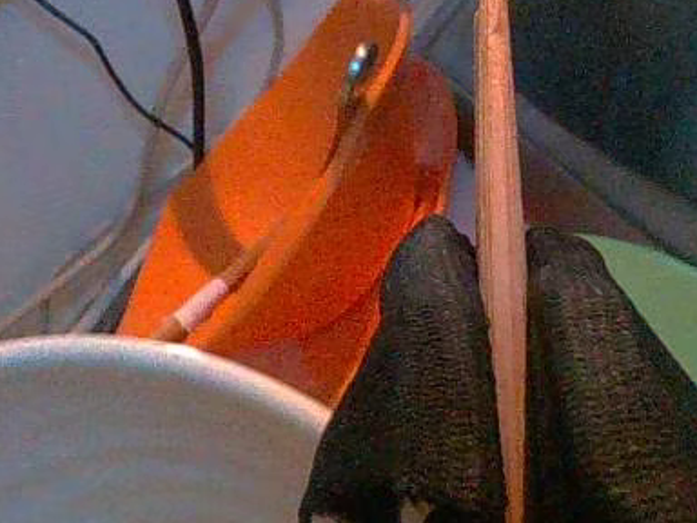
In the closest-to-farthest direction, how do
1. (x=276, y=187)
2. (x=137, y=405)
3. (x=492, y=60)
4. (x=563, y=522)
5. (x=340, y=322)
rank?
(x=563, y=522) < (x=492, y=60) < (x=137, y=405) < (x=340, y=322) < (x=276, y=187)

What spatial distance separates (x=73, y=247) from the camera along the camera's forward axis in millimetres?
505

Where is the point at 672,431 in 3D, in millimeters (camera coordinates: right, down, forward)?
(27, 14, 61)

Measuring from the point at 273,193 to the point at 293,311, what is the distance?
12.1 cm

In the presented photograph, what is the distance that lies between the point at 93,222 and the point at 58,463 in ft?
1.18

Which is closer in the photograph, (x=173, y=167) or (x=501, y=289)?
(x=501, y=289)

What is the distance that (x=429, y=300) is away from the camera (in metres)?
0.07

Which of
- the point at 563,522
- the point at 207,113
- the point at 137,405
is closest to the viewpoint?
the point at 563,522

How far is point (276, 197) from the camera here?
1.202ft

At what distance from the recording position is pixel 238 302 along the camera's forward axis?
236mm

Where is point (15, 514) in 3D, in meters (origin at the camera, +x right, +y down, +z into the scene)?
(-0.069, 0.053, 0.169)

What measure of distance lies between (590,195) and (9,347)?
163mm

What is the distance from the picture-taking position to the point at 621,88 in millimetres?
381

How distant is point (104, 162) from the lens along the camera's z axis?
47.6 centimetres

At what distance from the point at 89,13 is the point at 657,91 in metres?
0.32

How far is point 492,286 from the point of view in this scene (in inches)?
3.17

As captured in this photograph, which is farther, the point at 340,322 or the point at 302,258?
the point at 340,322

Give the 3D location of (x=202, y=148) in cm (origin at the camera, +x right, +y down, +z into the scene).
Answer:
(-8.4, -6.6, 43.9)

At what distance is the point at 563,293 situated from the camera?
7.4cm

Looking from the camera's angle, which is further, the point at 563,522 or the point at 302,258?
the point at 302,258

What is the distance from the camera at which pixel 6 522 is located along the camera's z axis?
16.9cm
